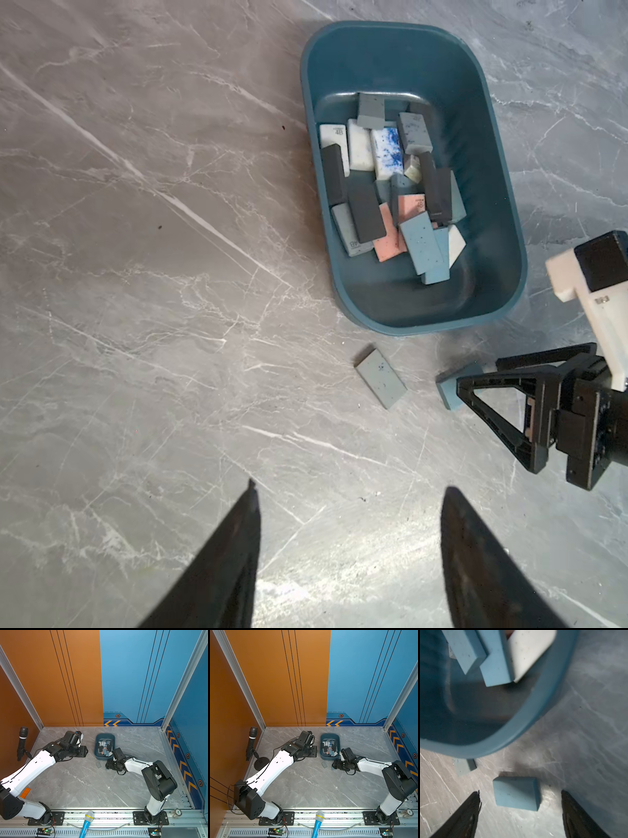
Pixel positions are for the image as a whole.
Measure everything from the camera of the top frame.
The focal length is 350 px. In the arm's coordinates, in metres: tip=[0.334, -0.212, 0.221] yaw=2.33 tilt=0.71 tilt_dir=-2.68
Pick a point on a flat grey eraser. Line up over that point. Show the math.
Flat grey eraser: at (380, 378)
Going straight down, the gripper lands at: (293, 427)
Gap right in the picture ≈ 0.072 m
Gap up in the picture ≈ 0.037 m
Picture right, in the arm's axes = (cos(yaw), sin(yaw)) = (cos(2.33), sin(2.33)) = (-0.688, 0.725)
Picture up, in the arm's axes = (-sin(yaw), cos(yaw)) = (-0.725, -0.688)
Move = gap right · picture right + gap up · picture up = 0.072 · (-0.688, 0.725) + 0.037 · (-0.725, -0.688) = (-0.076, 0.027) m
Target = tip + move = (0.334, -0.212) + (-0.076, 0.027) = (0.258, -0.185) m
Distance to move = √((-0.076)² + 0.027²) = 0.081 m
Lined up before the move (within 0.02 m)? 0.081 ≥ 0.02, so no
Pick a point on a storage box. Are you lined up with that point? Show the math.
Storage box: at (405, 61)
Going straight down, the gripper lands at: (293, 427)
Gap right in the picture ≈ 0.091 m
Gap up in the picture ≈ 0.307 m
Picture right, in the arm's axes = (cos(yaw), sin(yaw)) = (cos(2.33), sin(2.33)) = (-0.688, 0.725)
Picture up, in the arm's axes = (-sin(yaw), cos(yaw)) = (-0.725, -0.688)
Move = gap right · picture right + gap up · picture up = 0.091 · (-0.688, 0.725) + 0.307 · (-0.725, -0.688) = (-0.285, -0.145) m
Target = tip + move = (0.334, -0.212) + (-0.285, -0.145) = (0.049, -0.357) m
Distance to move = √((-0.285)² + (-0.145)²) = 0.320 m
Lined up (within 0.02 m)? 0.320 ≥ 0.02, so no
